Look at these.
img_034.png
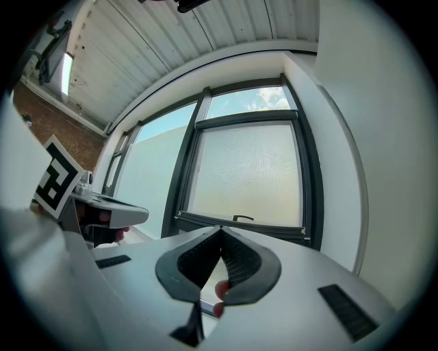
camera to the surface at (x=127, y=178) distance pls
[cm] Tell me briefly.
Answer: Close to 126.7 cm.
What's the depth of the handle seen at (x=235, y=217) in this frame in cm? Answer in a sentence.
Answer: It's 58.9 cm away.
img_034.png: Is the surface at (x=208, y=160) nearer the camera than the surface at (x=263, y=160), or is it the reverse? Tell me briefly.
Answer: The surface at (x=263, y=160), it seems.
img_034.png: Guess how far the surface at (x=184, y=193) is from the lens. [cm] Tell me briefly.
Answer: Maybe 73.3 cm.
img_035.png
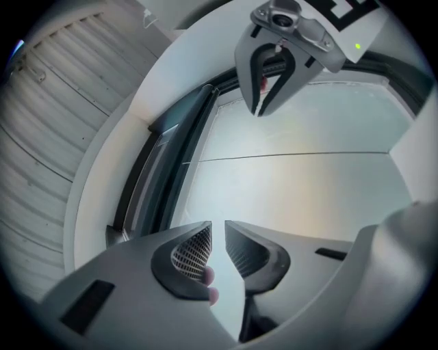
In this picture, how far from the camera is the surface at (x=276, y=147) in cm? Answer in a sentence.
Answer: Its depth is about 20.7 cm.
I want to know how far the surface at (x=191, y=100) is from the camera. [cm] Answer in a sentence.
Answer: The surface at (x=191, y=100) sits about 48.2 cm away.
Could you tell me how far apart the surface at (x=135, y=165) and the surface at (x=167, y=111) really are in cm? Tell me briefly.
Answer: Around 49.7 cm.
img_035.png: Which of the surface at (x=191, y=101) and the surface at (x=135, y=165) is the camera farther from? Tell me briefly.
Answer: Farther: the surface at (x=135, y=165)
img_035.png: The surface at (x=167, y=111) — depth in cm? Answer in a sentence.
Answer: I'd say 58.6 cm.
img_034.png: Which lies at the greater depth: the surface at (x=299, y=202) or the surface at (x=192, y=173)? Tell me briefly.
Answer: The surface at (x=192, y=173), I'd say.
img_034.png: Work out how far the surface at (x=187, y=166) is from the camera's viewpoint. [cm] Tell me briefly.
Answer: 77.7 cm.
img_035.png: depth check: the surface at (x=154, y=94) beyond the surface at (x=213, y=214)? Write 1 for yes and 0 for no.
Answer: 1
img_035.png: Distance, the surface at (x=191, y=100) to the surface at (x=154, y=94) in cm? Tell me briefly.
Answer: Estimated: 28.1 cm.
